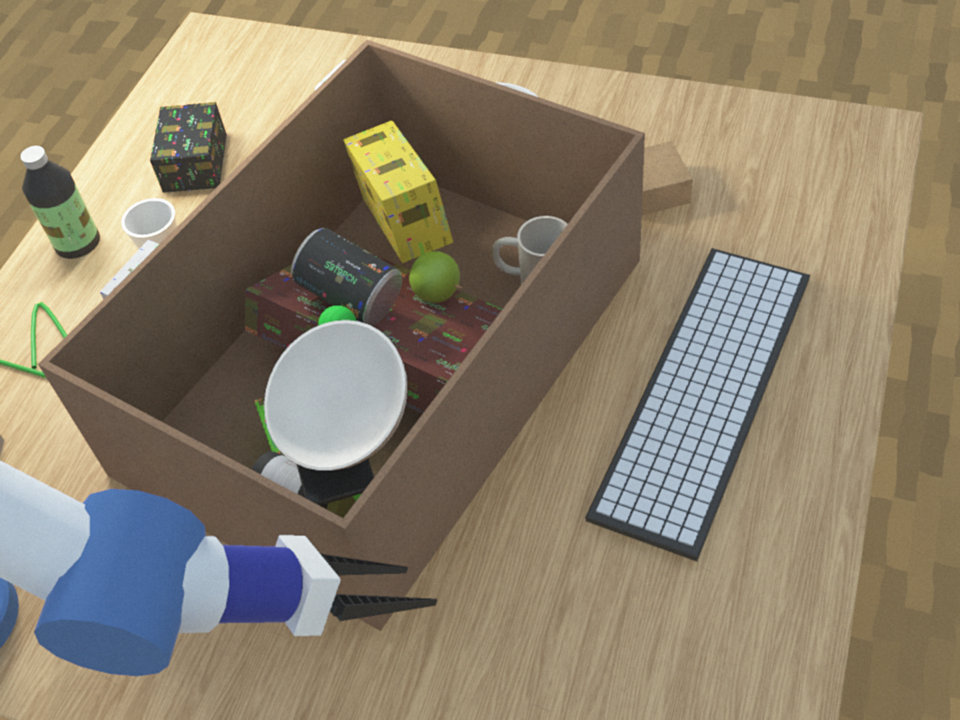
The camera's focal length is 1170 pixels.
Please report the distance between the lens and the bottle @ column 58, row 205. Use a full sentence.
The depth of the bottle @ column 58, row 205 is 5.1 feet.

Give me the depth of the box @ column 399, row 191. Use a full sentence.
Along the camera's viewing axis, the box @ column 399, row 191 is 4.4 feet out.

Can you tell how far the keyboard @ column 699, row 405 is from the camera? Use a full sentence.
The keyboard @ column 699, row 405 is at a depth of 4.5 feet.

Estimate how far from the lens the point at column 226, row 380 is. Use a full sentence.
The point at column 226, row 380 appears at a camera distance of 4.8 feet.

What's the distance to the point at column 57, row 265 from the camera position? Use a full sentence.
Measured from the camera, the point at column 57, row 265 is 5.3 feet away.

